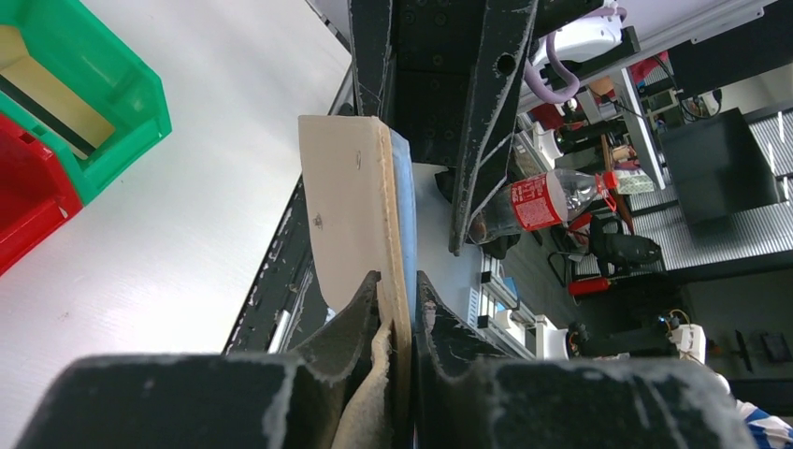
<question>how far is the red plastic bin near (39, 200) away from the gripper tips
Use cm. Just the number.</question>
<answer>35.0</answer>
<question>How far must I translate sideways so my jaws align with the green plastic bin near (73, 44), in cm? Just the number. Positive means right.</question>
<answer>-29.3</answer>
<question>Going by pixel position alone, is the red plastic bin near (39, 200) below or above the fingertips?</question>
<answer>above</answer>
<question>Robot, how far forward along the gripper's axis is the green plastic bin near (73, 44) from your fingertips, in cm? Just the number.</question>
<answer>27.7</answer>
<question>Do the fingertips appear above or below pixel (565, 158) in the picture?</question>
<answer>below</answer>
